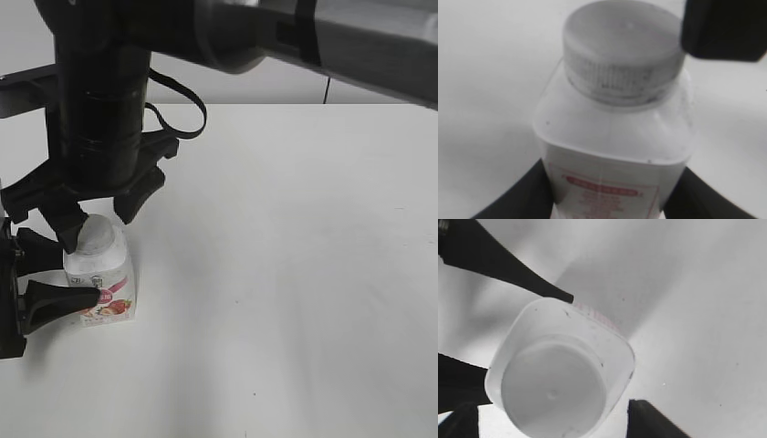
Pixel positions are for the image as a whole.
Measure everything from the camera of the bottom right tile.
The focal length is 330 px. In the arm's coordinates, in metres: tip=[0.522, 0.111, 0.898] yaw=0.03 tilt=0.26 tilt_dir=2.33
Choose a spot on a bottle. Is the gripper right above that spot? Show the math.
Bottle: at (609, 350)
Spot straight below the gripper: (553, 424)
Offset right in the picture ≈ 0.021 m
Offset up in the picture ≈ 0.022 m
Picture right, in the arm's axes = (cos(yaw), sin(yaw)) = (cos(0.03), sin(0.03)) = (1.000, 0.030)
Picture up, in the arm's axes = (-sin(yaw), cos(yaw)) = (-0.030, 1.000)
Move = offset right × picture right + offset up × picture up = 0.021 × (1.000, 0.030) + 0.022 × (-0.030, 1.000) = (0.020, 0.023) m
Goal = tip + move = (0.522, 0.111) + (0.020, 0.023) = (0.542, 0.134) m
Length of the move = √(0.020² + 0.023²) = 0.030 m
Lined up (within 0.02 m)? 0.030 ≥ 0.02, so no
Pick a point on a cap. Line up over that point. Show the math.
Cap: at (553, 390)
Spot straight below the gripper: (553, 424)
Offset right in the picture ≈ 0.000 m
Offset up in the picture ≈ 0.013 m
Picture right, in the arm's axes = (cos(yaw), sin(yaw)) = (cos(0.03), sin(0.03)) = (1.000, 0.030)
Picture up, in the arm's axes = (-sin(yaw), cos(yaw)) = (-0.030, 1.000)
Move = offset right × picture right + offset up × picture up = 0.000 × (1.000, 0.030) + 0.013 × (-0.030, 1.000) = (0.000, 0.013) m
Goal = tip + move = (0.522, 0.111) + (0.000, 0.013) = (0.522, 0.124) m
Length of the move = √(0.000² + 0.013²) = 0.013 m
Lined up to begin with (within 0.02 m)? 0.013 < 0.02, so yes
